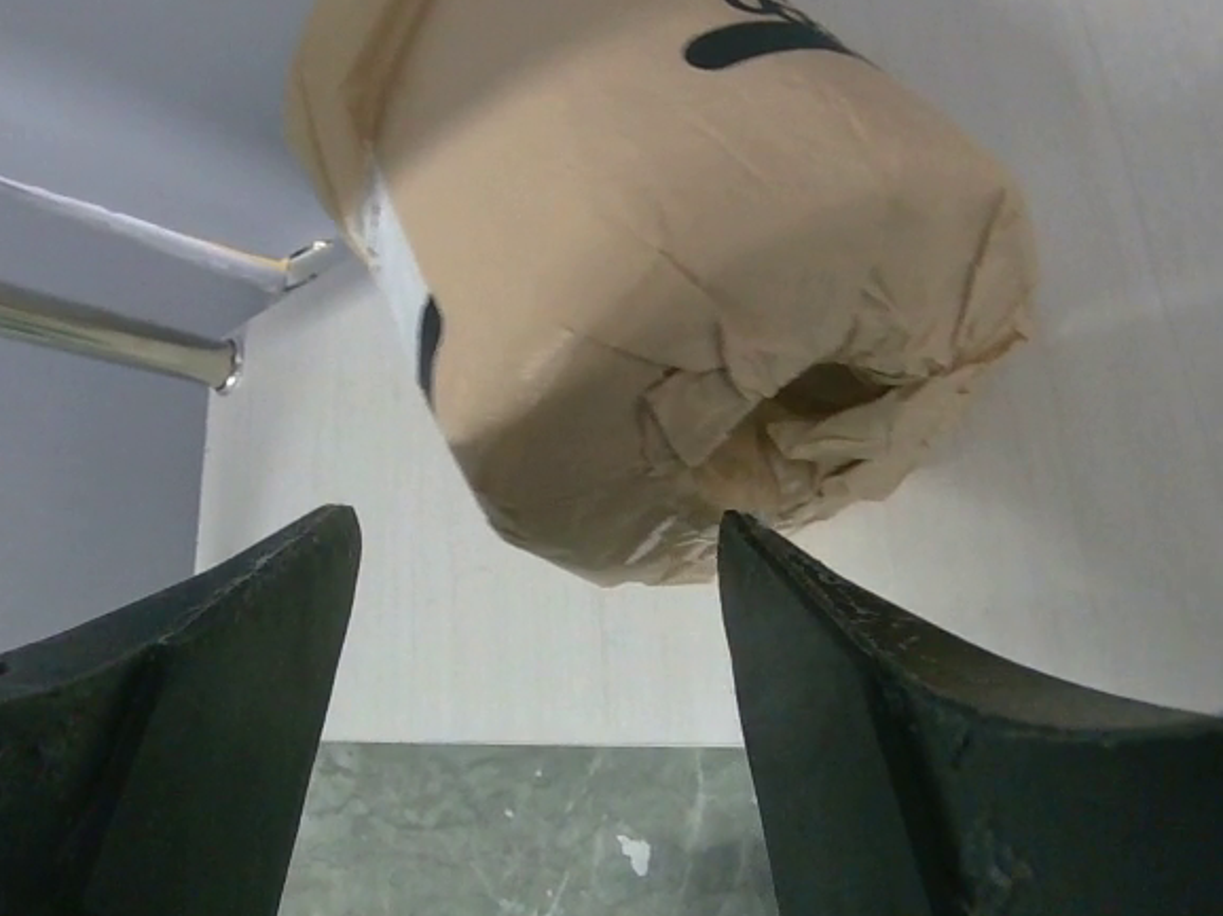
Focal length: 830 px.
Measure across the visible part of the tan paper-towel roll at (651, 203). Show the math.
Real span ≈ 9.1 cm
Endpoints: (403, 332), (890, 80)
Apparent span = √((890 - 403)² + (332 - 80)²) = 548 px
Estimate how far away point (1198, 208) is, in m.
0.157
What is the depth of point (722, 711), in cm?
20.5
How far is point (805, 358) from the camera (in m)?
0.123
